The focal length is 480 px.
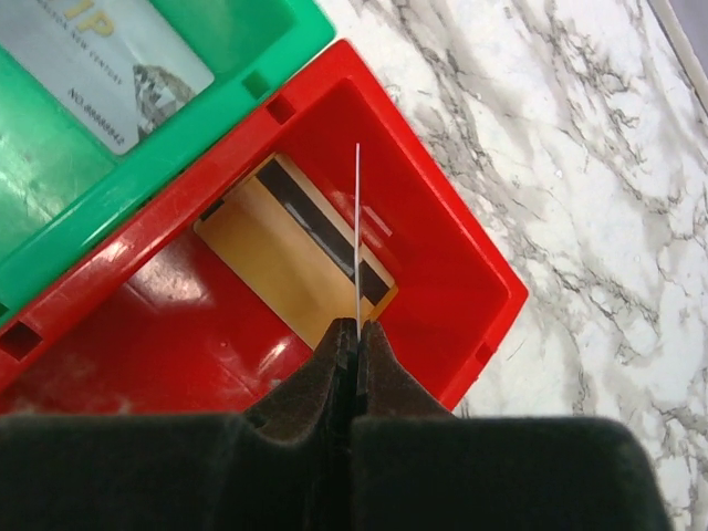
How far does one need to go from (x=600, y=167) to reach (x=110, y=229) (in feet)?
1.05

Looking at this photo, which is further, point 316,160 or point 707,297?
point 707,297

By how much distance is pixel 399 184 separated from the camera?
0.18 m

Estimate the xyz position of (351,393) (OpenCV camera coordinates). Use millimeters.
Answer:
(0, 24, 90)

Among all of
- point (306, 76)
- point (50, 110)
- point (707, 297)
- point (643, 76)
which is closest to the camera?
point (306, 76)

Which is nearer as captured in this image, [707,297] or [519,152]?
[519,152]

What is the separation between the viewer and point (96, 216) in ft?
0.40

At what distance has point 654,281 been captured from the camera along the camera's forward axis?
1.179 ft

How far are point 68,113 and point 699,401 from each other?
478 mm

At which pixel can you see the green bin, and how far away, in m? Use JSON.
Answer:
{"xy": [6, 166], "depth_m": 0.177}

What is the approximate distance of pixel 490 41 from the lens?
287 mm

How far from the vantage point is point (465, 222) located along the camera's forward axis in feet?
0.58

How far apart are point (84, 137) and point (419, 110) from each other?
6.37 inches

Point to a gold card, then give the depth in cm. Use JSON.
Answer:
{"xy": [270, 250], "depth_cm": 22.0}

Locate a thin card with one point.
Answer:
(357,220)

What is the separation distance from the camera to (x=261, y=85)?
143mm

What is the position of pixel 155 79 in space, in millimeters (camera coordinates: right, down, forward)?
(-80, -76, 198)

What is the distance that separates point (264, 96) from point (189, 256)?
0.289ft

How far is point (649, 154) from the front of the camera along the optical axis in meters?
0.36

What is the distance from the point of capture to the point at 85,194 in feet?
0.40
